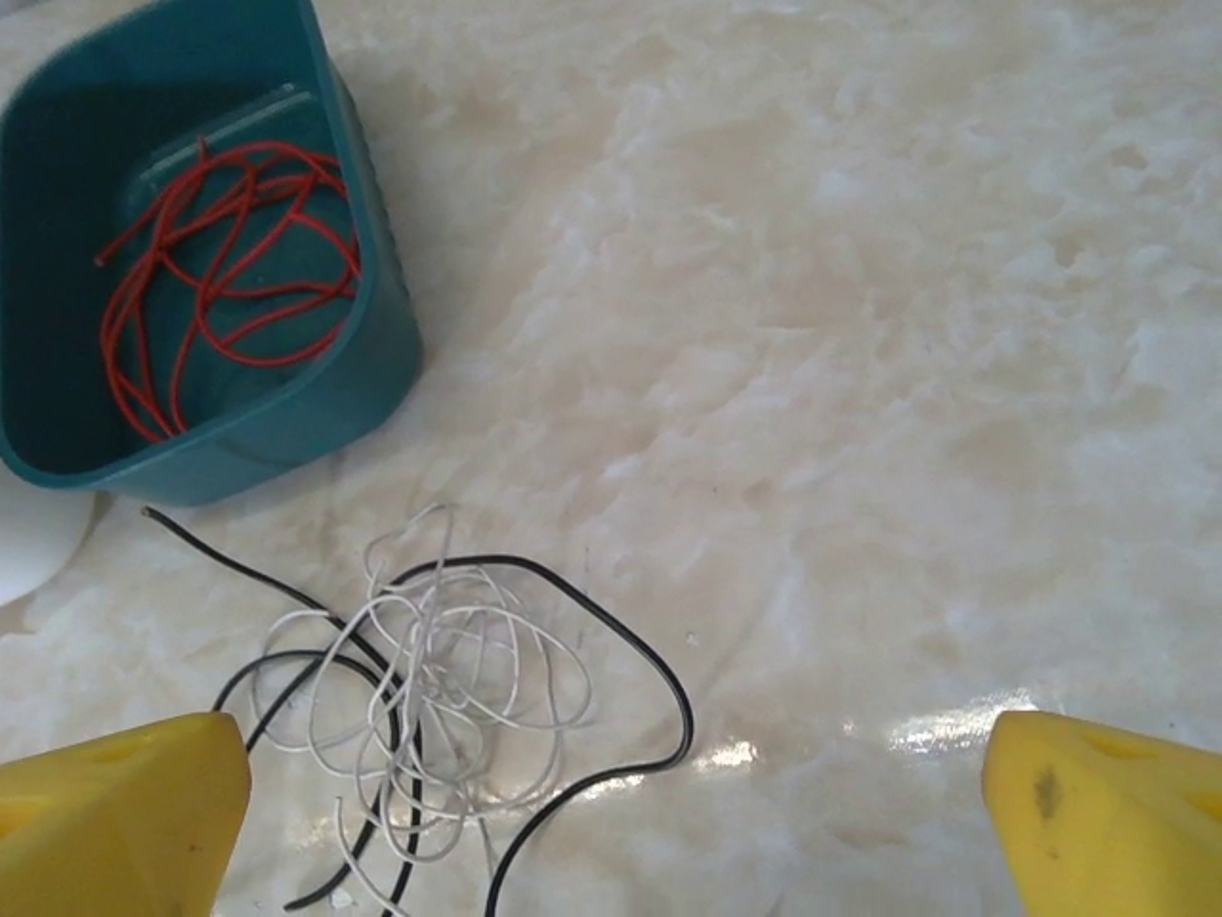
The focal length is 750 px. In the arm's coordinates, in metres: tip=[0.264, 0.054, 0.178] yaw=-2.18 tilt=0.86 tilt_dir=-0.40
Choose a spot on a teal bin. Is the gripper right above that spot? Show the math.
Teal bin: at (104, 125)
Going straight down, the gripper lands at: (736, 761)
Offset right in the image ≈ -0.296 m
Offset up in the image ≈ 0.303 m
Image right, in the arm's axes = (cos(yaw), sin(yaw)) = (cos(-2.18), sin(-2.18)) = (-0.572, -0.820)
Image up, in the arm's axes = (-sin(yaw), cos(yaw)) = (0.820, -0.572)
Move = offset right × image right + offset up × image up = -0.296 × (-0.572, -0.820) + 0.303 × (0.820, -0.572) = (0.418, 0.069) m
New position = tip + move = (0.264, 0.054) + (0.418, 0.069) = (0.682, 0.123) m
Distance to move = √(0.418² + 0.069²) = 0.424 m
Lined up (within 0.02 m)? 0.424 ≥ 0.02, so no
